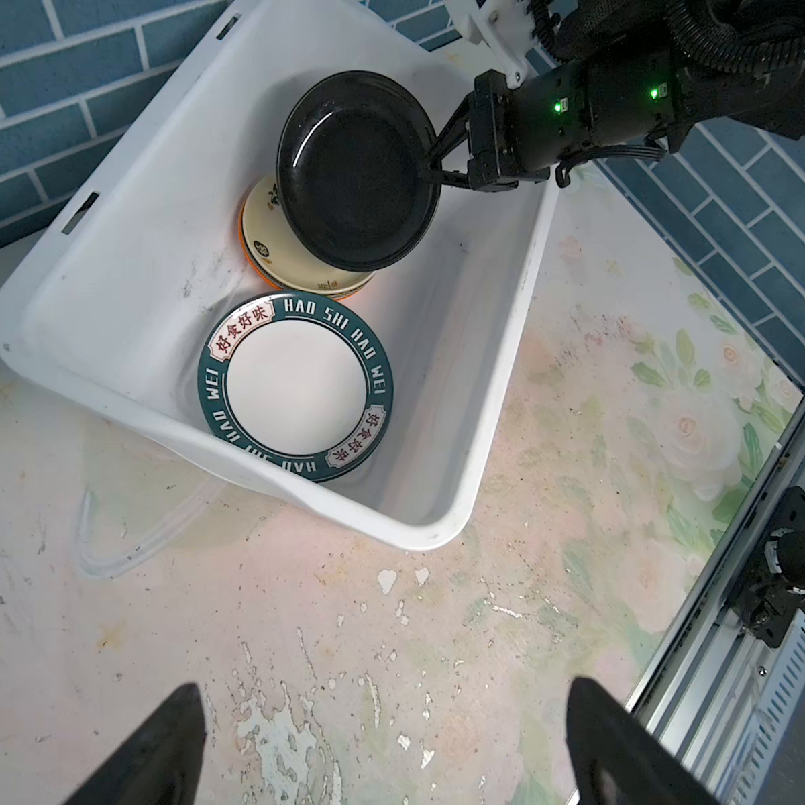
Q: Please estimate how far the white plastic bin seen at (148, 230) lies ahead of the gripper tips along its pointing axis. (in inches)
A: Approx. 12.4 in
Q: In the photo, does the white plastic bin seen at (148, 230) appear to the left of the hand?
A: Yes
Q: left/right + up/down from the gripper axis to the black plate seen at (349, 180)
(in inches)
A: 1.0 in to the left; 4.0 in up
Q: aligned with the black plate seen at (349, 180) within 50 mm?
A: No
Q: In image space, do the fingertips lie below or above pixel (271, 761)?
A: Above
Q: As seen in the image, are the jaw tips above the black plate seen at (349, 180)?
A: No
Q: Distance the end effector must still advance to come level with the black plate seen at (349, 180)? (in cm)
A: Approx. 40.5 cm
